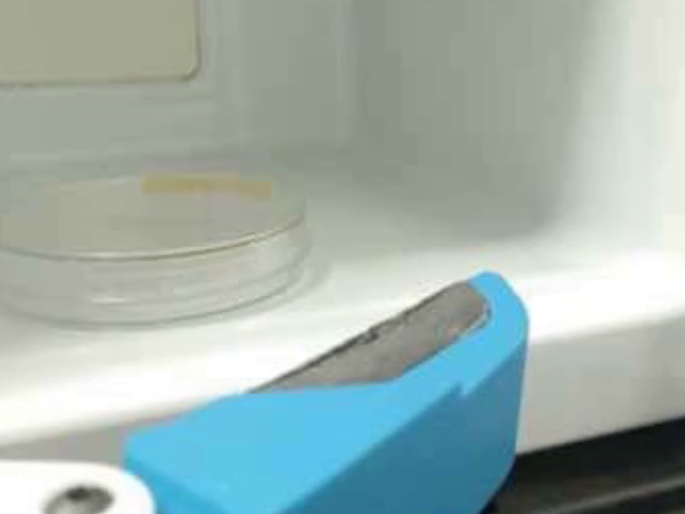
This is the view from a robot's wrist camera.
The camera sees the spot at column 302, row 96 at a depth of 495 millimeters.
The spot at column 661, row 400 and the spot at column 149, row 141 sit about 305 millimeters from each other.
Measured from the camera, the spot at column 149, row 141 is 476 millimeters away.
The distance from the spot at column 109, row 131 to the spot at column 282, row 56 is 98 millimeters.
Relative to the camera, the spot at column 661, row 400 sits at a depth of 259 millimeters.
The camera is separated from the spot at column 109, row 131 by 469 millimeters.
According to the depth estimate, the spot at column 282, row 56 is 486 millimeters from the camera.
